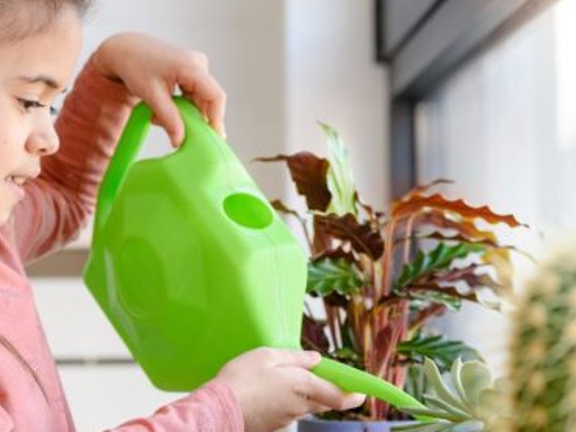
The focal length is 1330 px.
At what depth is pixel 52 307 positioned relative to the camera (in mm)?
2217

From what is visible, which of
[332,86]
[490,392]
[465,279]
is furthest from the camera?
[332,86]

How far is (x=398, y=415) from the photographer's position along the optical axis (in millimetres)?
1152

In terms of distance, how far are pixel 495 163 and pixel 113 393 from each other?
2.92ft

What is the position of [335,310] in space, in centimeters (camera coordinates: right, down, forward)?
(4, 9, 121)

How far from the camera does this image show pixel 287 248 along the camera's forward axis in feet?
3.26

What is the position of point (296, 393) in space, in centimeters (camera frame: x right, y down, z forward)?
(1, 12, 93)

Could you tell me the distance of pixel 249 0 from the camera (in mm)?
2222

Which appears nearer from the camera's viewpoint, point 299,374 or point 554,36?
point 299,374

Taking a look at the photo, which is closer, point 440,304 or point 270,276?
point 270,276

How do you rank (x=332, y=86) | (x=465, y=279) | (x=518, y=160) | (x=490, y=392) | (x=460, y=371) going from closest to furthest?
(x=490, y=392), (x=460, y=371), (x=465, y=279), (x=518, y=160), (x=332, y=86)

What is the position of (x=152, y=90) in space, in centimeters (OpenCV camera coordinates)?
(-12, -11, 114)

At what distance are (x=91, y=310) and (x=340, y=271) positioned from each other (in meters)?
1.14

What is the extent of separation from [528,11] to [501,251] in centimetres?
34

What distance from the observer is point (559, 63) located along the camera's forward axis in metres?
1.34

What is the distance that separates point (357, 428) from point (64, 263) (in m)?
1.21

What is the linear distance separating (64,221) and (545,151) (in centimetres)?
50

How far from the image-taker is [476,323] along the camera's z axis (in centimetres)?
166

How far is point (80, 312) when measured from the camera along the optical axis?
7.27ft

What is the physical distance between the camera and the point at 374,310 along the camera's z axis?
1.17 meters

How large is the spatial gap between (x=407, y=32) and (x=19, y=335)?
35.2 inches

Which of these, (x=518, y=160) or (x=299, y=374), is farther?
(x=518, y=160)

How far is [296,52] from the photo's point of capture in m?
2.06
